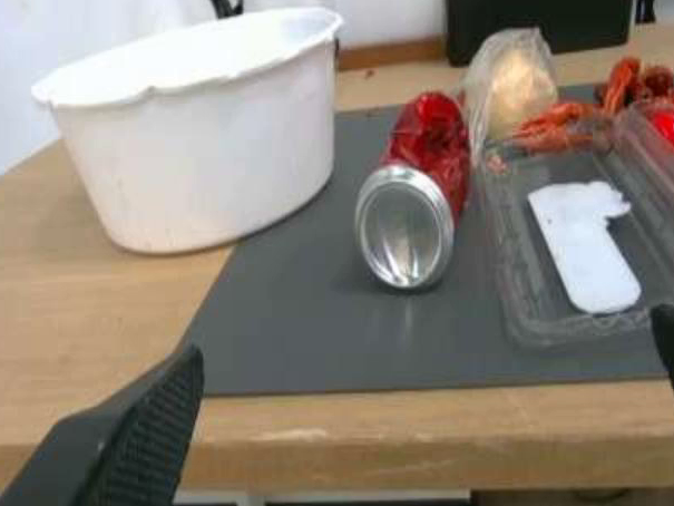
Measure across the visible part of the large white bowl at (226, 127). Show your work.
Physical size ≈ 18.9 cm
Edges: (78, 173), (334, 94)
Apparent size = √((334 - 78)² + (173 - 94)²) = 268 px
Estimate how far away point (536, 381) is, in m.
0.244
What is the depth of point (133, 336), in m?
0.324
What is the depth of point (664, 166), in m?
0.332
